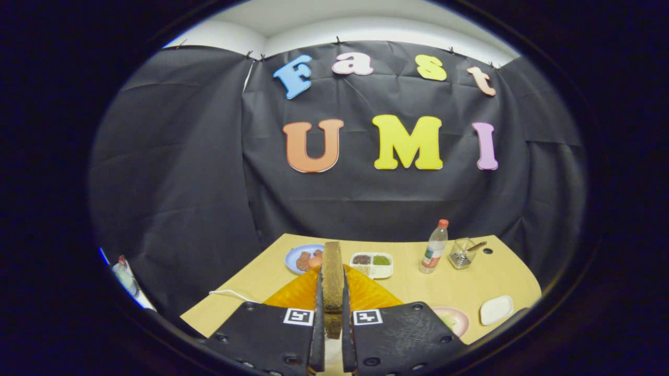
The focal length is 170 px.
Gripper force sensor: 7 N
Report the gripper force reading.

The gripper force sensor reads 7 N.

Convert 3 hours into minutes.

Three hours is 180 minutes.

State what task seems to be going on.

Handling food items on a table

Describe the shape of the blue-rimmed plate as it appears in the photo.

The blue-rimmed plate looks oval.

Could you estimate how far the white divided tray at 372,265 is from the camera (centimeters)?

54.4 centimeters

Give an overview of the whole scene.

A gripper with black jaws and orange side pieces reaches over a light wooden table holding plates, a divided container, a bottle and a glass. Behind the table, a black cloth backdrop displays large colorful letters. The view is a round fisheye image with dark edges.

